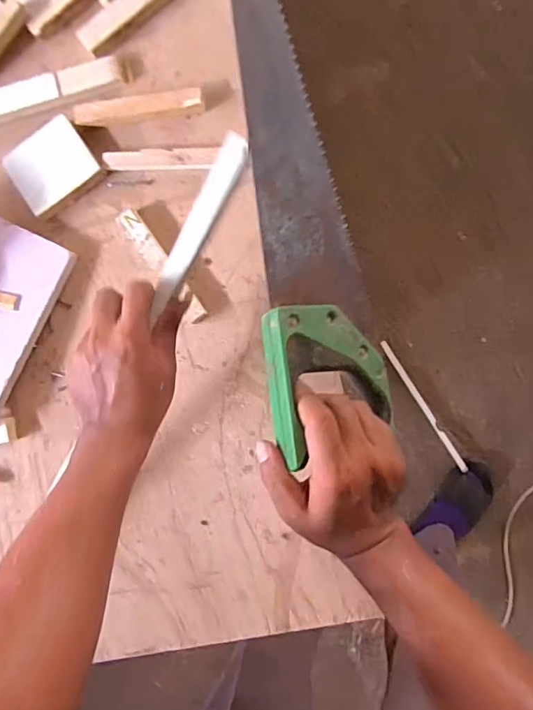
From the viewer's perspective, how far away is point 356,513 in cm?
37.4

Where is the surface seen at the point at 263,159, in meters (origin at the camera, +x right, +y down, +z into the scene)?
(-0.003, -0.150, 0.392)

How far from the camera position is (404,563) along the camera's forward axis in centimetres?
39.1

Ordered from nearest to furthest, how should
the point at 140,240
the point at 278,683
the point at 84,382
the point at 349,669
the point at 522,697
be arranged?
the point at 522,697 < the point at 84,382 < the point at 140,240 < the point at 278,683 < the point at 349,669

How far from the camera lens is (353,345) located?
416 mm

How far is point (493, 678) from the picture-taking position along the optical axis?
341 millimetres

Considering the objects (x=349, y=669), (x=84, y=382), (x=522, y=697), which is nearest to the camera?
(x=522, y=697)

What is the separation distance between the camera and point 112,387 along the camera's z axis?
1.330 ft

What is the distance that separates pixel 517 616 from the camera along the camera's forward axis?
1158 millimetres

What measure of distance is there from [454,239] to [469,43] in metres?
0.432

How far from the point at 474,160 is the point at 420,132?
0.483 ft

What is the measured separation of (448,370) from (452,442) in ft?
0.559

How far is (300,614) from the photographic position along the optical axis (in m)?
0.538

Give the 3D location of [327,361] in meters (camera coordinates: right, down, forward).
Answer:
(0.048, 0.006, 0.400)

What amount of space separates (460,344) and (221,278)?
829mm

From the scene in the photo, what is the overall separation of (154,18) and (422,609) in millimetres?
621

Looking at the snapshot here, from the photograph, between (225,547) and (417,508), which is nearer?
(225,547)

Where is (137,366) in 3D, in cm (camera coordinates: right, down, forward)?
(-10.5, 1.0, 40.6)

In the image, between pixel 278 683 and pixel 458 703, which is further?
pixel 278 683

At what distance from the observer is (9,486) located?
56.7 centimetres

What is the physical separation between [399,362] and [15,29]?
3.215 ft

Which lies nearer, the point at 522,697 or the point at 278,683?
the point at 522,697

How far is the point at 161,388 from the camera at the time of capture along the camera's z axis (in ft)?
1.380
